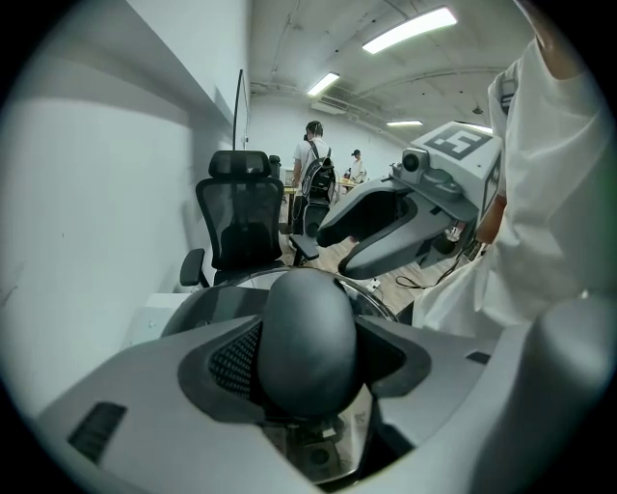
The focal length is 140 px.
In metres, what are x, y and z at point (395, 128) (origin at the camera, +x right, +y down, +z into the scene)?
(3.018, -3.984, 3.735)

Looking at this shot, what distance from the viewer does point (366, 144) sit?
4.194m

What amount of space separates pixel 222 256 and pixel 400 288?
1.932 meters

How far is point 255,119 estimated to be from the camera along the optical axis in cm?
319.3

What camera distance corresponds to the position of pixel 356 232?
158mm

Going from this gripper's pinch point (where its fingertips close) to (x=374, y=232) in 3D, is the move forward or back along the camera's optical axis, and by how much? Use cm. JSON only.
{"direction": "forward", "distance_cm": 5.1}

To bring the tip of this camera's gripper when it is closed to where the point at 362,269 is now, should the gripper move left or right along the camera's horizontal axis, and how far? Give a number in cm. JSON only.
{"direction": "right", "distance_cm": 3.0}

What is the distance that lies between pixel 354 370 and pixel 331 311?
0.039 m

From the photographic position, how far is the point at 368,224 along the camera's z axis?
0.157 meters

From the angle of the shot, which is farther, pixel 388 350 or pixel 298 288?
pixel 298 288

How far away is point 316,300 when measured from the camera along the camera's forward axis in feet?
0.299

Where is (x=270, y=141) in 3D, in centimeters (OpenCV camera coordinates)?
(-104.7, -293.0, 353.8)

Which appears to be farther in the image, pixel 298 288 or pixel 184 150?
pixel 184 150

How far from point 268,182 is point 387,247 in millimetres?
850

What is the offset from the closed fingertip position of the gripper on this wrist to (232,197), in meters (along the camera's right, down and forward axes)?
(-0.429, -0.323, 0.637)

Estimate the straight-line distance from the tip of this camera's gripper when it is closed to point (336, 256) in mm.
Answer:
2041

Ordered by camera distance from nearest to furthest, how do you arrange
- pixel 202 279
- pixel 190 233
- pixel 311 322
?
pixel 311 322
pixel 202 279
pixel 190 233

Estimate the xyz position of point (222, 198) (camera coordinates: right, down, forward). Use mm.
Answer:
(-473, -259, 720)

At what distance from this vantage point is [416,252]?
0.313 ft

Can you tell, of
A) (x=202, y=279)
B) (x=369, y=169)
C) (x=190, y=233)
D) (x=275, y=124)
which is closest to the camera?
(x=202, y=279)

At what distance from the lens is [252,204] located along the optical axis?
31.87 inches

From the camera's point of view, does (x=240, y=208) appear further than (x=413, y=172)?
Yes

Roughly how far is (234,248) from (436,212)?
917 millimetres

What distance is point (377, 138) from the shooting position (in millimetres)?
4158

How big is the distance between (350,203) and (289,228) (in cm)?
230.1

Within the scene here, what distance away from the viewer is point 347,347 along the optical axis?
0.071 metres

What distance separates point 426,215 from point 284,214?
282.1cm
